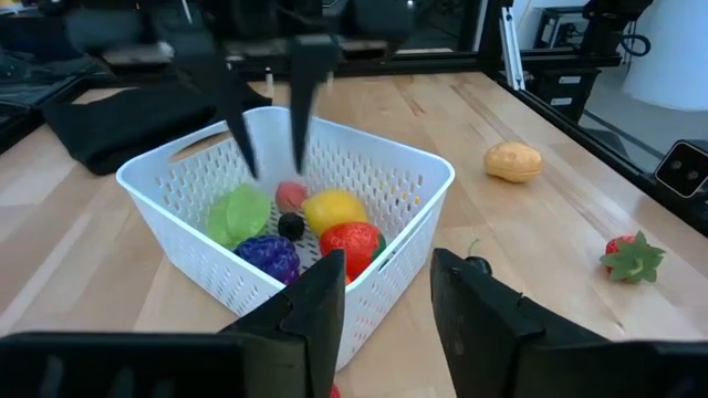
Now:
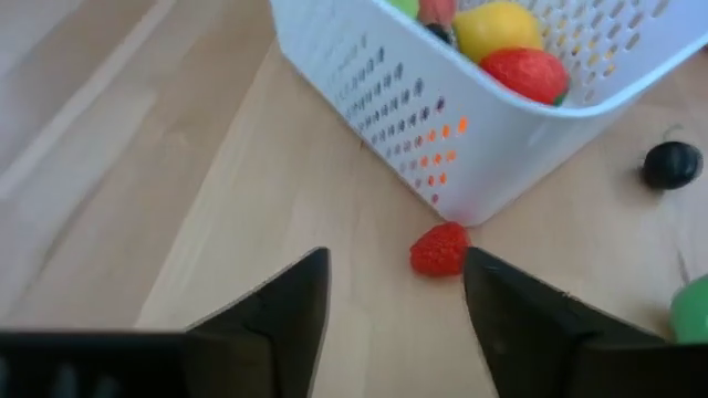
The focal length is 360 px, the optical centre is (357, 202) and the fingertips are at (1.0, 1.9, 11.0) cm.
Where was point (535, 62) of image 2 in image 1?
[353, 233]
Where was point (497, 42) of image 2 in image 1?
[331, 219]
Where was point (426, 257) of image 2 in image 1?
out of view
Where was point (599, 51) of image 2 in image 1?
[405, 189]
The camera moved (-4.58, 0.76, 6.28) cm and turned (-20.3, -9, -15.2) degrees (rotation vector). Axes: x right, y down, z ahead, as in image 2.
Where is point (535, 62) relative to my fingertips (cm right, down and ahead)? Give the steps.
In image 1: (353, 233)
Lens distortion: small
Without the rotation = (353, 233) rotated by (20.3, 9, 15.2) degrees = (420, 110)
Shift in x = 420 − 535 = -115 px
Pixels from centre = 420 − 357 = 63 px
Depth = (focal length × move right − pixels from centre × move ahead) ÷ shift = (360 × (-4.58) − 63 × 6.28) ÷ (-115) = (-1648.8 − 395.64) ÷ (-115) = -2044.44 ÷ (-115) = 17.8 cm
Right of the camera = (x − centre x) × depth ÷ focal length = (535 − 357) × 17.8 ÷ 360 = 8.8 cm
Down from the camera = (y − centre y) × depth ÷ focal length = (62 − 202) × 17.8 ÷ 360 = -6.9 cm
From the fingertips = (right, down, depth) − fingertips = (8.8, -6.9, 17.8) − (1.0, 1.9, 11.0) = (7.8, -8.8, 6.8) cm
Would closing now pinch that exact spot? no
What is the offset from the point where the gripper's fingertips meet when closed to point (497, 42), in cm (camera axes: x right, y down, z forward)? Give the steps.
In image 1: (331, 219)
Lens distortion: small
Without the rotation = (331, 219) rotated by (20.3, 9, 15.2) degrees = (402, 89)
Shift in x = 402 − 497 = -95 px
Pixels from centre = 402 − 357 = 45 px
Depth = (focal length × move right − pixels from centre × move ahead) ÷ shift = (360 × (-4.58) − 45 × 6.28) ÷ (-95) = (-1648.8 − 282.6) ÷ (-95) = -1931.4 ÷ (-95) = 20.3 cm
Right of the camera ≈ 8.0 cm
Down from the camera ≈ -9.2 cm
From the fingertips = (right, down, depth) − fingertips = (8.0, -9.2, 20.3) − (1.0, 1.9, 11.0) = (7.0, -11.1, 9.3) cm
Would closing now pinch that exact spot? no
